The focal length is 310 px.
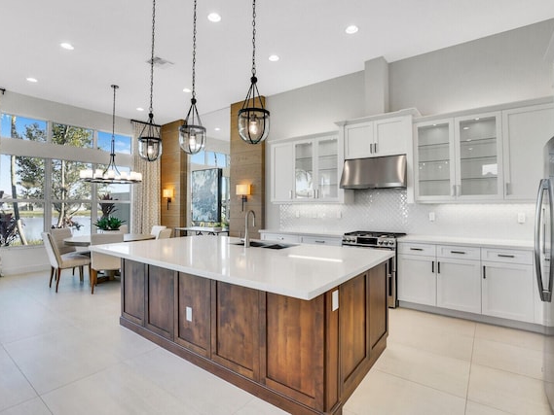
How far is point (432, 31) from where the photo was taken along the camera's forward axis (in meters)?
3.87

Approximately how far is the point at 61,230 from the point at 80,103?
9.12 feet

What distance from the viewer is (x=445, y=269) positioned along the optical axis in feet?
12.0

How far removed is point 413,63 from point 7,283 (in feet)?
24.4

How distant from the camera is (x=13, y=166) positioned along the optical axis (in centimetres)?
600

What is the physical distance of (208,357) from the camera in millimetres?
2482

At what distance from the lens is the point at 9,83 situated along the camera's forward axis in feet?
17.9

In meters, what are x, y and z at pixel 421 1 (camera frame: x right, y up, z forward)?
(1.55, 2.22, 3.30)

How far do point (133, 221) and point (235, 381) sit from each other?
21.0 feet

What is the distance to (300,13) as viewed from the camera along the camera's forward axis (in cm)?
351

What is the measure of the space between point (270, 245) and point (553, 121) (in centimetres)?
332

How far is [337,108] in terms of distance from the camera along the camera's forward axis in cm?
520

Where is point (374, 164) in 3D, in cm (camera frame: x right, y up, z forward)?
(136, 60, 431)

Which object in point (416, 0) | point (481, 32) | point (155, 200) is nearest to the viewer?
point (416, 0)

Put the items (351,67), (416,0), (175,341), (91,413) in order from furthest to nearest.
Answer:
(351,67) → (416,0) → (175,341) → (91,413)

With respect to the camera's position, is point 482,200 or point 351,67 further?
point 351,67

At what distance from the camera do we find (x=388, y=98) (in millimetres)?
4701

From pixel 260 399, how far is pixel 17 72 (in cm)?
618

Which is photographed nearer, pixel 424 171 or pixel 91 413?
pixel 91 413

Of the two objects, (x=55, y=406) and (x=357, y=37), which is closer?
(x=55, y=406)

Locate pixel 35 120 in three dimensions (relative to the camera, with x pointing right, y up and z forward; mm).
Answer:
(-4916, 1786, 6262)

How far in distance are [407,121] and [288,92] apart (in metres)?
2.54

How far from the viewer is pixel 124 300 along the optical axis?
133 inches
